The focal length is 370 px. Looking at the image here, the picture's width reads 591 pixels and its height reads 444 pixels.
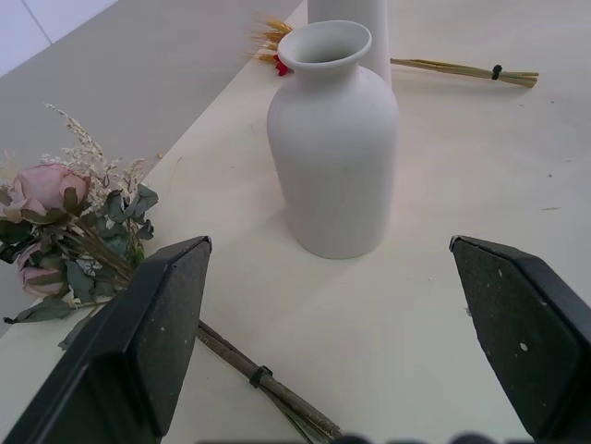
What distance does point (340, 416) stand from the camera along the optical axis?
202mm

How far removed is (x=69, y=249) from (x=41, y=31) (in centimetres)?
56.5

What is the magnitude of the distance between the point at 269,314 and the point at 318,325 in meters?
0.034

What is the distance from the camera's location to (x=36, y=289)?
0.252 m

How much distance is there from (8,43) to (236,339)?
64.2cm

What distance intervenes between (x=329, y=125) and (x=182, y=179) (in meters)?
0.204

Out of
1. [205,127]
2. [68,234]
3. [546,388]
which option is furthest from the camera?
[205,127]

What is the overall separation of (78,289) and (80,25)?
2.074ft

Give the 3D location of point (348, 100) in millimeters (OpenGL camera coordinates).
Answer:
(27, 63, -186)

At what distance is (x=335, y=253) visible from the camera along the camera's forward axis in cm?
26.0

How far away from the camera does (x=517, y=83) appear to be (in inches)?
13.80

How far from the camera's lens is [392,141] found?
8.23 inches

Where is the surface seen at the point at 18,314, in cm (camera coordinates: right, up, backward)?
(-21.9, -7.2, -28.4)

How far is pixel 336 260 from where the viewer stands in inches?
10.45

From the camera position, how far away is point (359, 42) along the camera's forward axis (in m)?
0.184

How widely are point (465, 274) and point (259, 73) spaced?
41.2 centimetres

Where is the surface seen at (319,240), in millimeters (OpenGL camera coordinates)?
(15, -11, -251)

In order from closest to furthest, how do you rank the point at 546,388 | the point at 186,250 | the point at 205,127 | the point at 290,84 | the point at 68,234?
the point at 546,388
the point at 186,250
the point at 290,84
the point at 68,234
the point at 205,127

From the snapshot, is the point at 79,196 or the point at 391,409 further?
the point at 79,196

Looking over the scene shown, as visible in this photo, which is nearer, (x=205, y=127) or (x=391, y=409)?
(x=391, y=409)

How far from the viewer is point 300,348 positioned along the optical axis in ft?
0.752

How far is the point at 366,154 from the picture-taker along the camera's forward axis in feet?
0.660

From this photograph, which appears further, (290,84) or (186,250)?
(290,84)
